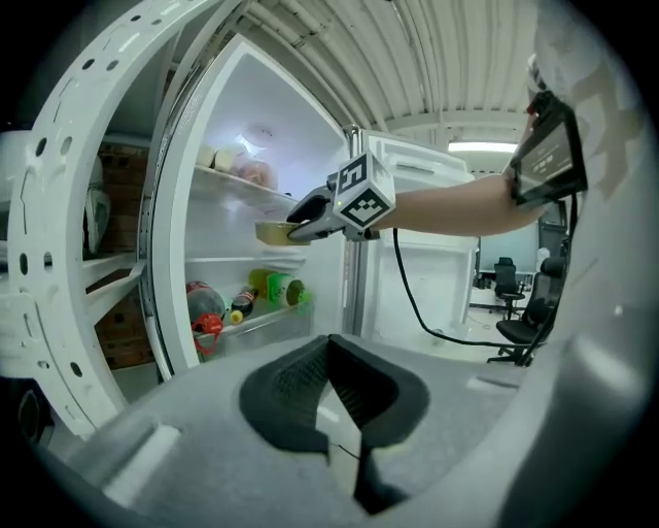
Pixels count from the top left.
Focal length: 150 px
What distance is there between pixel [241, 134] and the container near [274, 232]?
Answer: 41.3 cm or so.
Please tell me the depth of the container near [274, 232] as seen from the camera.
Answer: Its depth is about 28.5 cm.
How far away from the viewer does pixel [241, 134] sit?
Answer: Maybe 38.0 cm.
